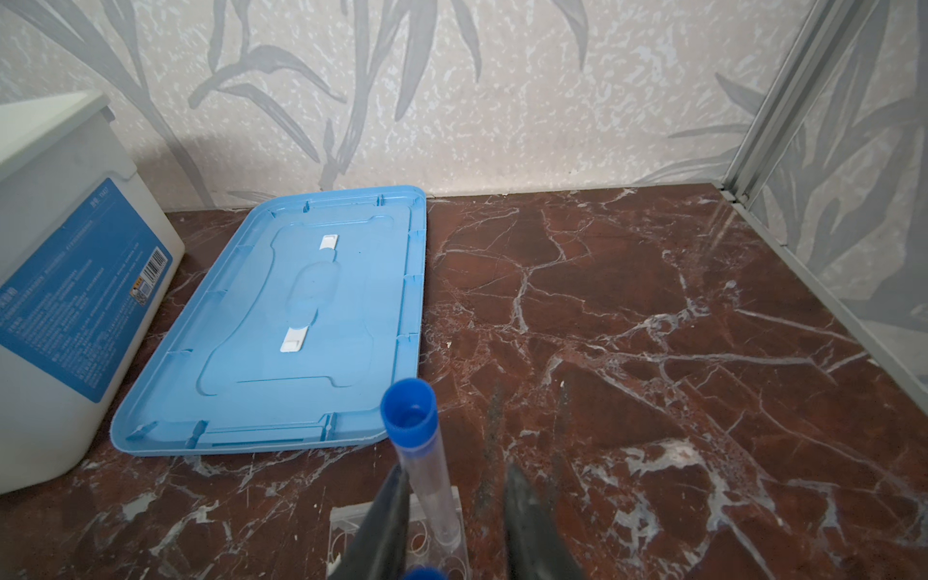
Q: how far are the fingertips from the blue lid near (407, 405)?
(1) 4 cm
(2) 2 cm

(2)

